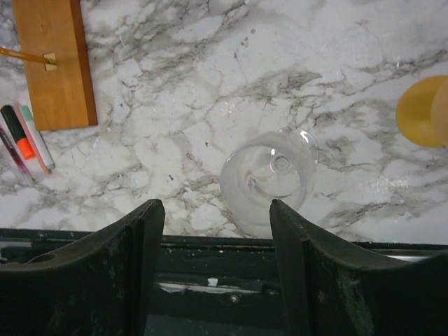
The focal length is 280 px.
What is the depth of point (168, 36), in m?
0.378
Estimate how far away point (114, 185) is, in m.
0.456
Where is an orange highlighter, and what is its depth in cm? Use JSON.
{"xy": [8, 113], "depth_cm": 49.6}
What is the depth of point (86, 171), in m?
0.471
